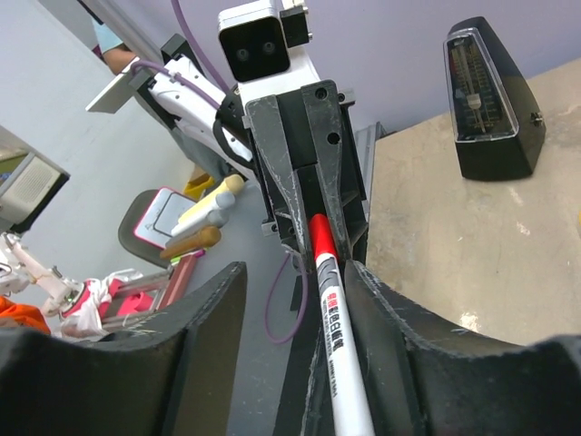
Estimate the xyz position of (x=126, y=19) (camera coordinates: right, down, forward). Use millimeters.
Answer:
(-337, -402, 695)

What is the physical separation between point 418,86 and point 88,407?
0.719 meters

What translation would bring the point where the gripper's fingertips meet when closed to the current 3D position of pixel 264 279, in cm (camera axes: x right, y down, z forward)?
(-6.0, 8.6, 51.9)

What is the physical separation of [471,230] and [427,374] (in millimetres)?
462

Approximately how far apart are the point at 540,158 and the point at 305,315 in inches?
15.64

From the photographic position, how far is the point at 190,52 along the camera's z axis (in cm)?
45.2

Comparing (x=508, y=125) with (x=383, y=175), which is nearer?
(x=508, y=125)

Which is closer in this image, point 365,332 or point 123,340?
point 123,340

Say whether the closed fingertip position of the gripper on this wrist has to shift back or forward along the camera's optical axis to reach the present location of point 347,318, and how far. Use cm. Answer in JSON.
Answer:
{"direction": "back", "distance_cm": 2.2}

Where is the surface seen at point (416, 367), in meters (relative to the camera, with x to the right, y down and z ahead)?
(0.023, 0.028, 0.069)

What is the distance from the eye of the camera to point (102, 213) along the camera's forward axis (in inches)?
87.08

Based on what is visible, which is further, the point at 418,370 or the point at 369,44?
the point at 369,44

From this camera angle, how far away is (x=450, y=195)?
1.736 ft

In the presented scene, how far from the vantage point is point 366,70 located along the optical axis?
2.165 ft

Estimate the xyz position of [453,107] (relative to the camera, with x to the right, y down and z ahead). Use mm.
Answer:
(203, -151, 462)

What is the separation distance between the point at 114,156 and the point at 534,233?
2.441 metres

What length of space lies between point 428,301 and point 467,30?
321 mm

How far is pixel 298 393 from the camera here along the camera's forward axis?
0.480 metres

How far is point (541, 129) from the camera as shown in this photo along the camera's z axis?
48.1 centimetres

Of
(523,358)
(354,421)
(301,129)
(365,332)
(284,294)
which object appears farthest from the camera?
(284,294)

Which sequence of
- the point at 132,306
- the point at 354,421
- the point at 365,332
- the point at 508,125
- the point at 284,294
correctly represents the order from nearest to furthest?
1. the point at 354,421
2. the point at 365,332
3. the point at 508,125
4. the point at 284,294
5. the point at 132,306

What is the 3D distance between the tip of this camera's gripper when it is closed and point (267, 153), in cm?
9.5

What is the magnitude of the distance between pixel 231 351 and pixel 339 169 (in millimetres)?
122

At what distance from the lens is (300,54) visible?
0.809 feet

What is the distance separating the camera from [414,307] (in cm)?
9.6

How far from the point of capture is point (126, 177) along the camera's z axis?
2.350m

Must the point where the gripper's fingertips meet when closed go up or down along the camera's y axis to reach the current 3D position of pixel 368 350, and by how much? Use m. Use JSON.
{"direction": "down", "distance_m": 0.022}
